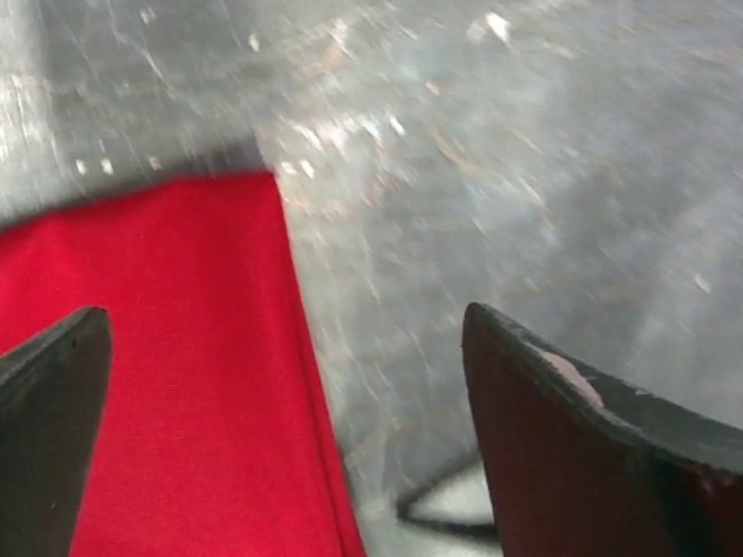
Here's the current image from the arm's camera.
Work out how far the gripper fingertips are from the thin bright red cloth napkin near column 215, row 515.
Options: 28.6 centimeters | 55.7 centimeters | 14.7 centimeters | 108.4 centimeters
14.7 centimeters
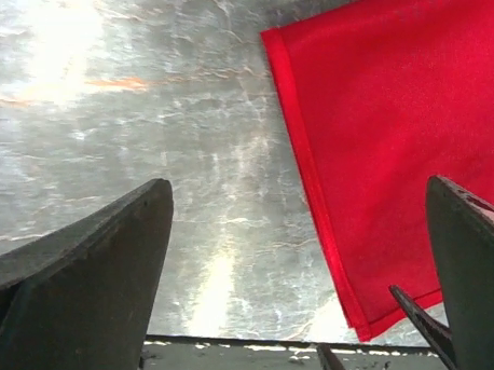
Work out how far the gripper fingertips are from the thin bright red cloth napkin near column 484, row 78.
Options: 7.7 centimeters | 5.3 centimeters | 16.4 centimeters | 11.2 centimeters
16.4 centimeters
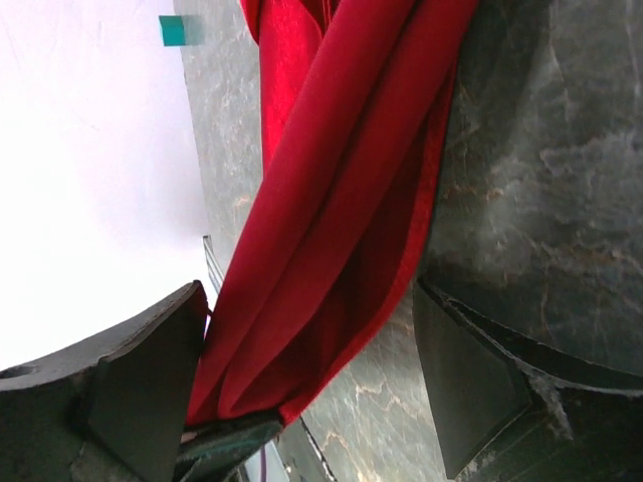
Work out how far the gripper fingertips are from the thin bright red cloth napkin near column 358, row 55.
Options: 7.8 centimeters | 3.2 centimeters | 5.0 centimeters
7.8 centimeters
